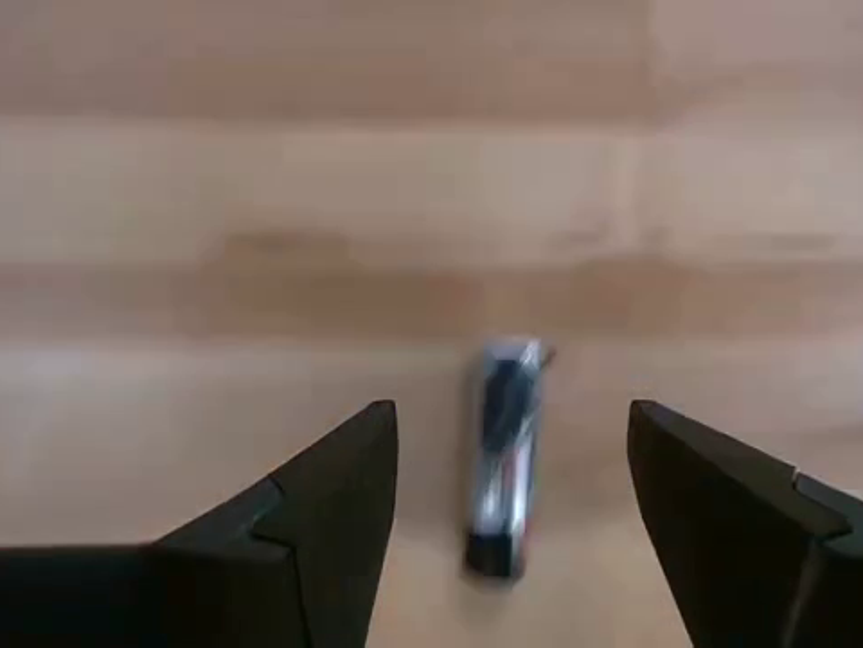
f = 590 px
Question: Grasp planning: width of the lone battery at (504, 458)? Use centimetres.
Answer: 1.2 centimetres wide.

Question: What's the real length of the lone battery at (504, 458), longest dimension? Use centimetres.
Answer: Roughly 5.3 centimetres at its longest.

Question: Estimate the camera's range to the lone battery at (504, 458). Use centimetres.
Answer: 12.4 centimetres.

